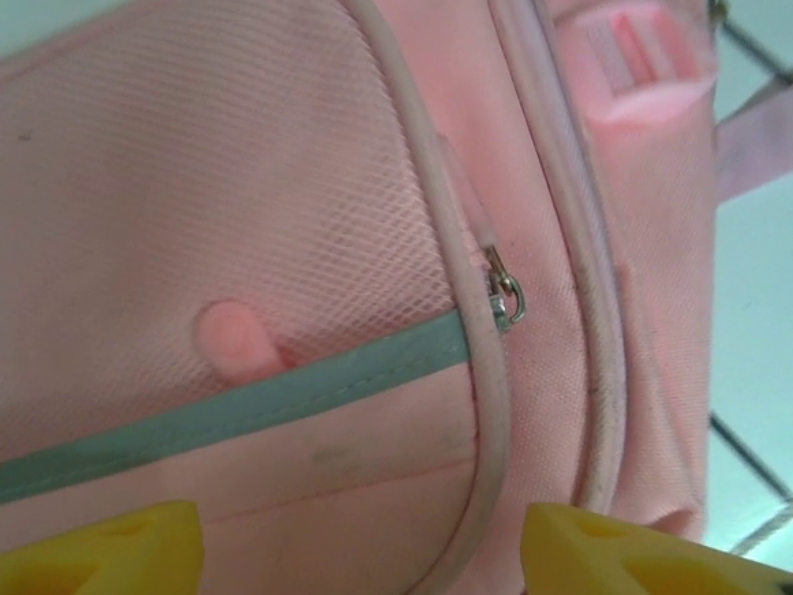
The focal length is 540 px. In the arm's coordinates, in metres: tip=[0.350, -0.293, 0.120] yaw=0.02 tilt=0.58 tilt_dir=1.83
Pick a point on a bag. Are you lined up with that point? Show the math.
Bag: at (242, 244)
Where the gripper would land: (369, 514)
Error right in the picture ≈ -0.024 m
Error up in the picture ≈ 0.052 m
Picture right, in the arm's axes = (cos(yaw), sin(yaw)) = (cos(0.02), sin(0.02)) = (1.000, 0.020)
Picture up, in the arm's axes = (-sin(yaw), cos(yaw)) = (-0.020, 1.000)
Move = error right × picture right + error up × picture up = -0.024 × (1.000, 0.020) + 0.052 × (-0.020, 1.000) = (-0.025, 0.052) m
Goal = tip + move = (0.350, -0.293) + (-0.025, 0.052) = (0.325, -0.241) m
Length of the move = √((-0.025)² + 0.052²) = 0.058 m
Lined up (within 0.02 m)? 0.058 ≥ 0.02, so no
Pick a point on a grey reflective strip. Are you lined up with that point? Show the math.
Grey reflective strip: at (381, 365)
Where the gripper would land: (369, 514)
Error right in the picture ≈ 0.004 m
Error up in the picture ≈ 0.028 m
Picture right, in the arm's axes = (cos(yaw), sin(yaw)) = (cos(0.02), sin(0.02)) = (1.000, 0.020)
Picture up, in the arm's axes = (-sin(yaw), cos(yaw)) = (-0.020, 1.000)
Move = error right × picture right + error up × picture up = 0.004 × (1.000, 0.020) + 0.028 × (-0.020, 1.000) = (0.003, 0.028) m
Goal = tip + move = (0.350, -0.293) + (0.003, 0.028) = (0.353, -0.265) m
Length of the move = √(0.003² + 0.028²) = 0.028 m
Lined up (within 0.02 m)? 0.028 ≥ 0.02, so no
